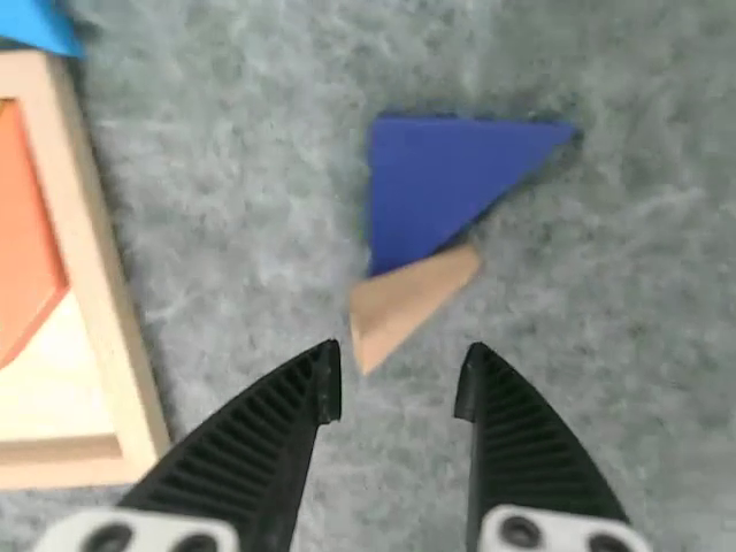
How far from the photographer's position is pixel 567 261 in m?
0.141

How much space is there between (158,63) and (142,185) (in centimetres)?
3.1

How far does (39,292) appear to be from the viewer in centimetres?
14.0

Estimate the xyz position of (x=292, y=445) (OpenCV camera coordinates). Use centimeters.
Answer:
(-1.6, 3.1, 9.5)

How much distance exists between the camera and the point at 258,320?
5.91 inches

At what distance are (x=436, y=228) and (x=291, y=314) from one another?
0.049 meters

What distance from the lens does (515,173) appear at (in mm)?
127

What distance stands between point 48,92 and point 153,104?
0.023m

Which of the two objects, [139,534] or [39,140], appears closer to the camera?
[139,534]

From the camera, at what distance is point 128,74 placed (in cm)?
13.0

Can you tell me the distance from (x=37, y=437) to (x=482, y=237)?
5.98 inches

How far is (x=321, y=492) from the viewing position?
16.9 centimetres

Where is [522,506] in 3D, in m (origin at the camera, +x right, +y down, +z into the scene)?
(0.022, 0.035, 0.080)

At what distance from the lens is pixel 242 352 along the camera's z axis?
15.4 cm

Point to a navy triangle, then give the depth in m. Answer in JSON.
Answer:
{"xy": [444, 178], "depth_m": 0.128}

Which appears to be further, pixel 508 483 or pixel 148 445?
pixel 148 445

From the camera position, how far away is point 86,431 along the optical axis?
0.164 metres

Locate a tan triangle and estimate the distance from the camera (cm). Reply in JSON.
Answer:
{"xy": [409, 301], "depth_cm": 13.3}
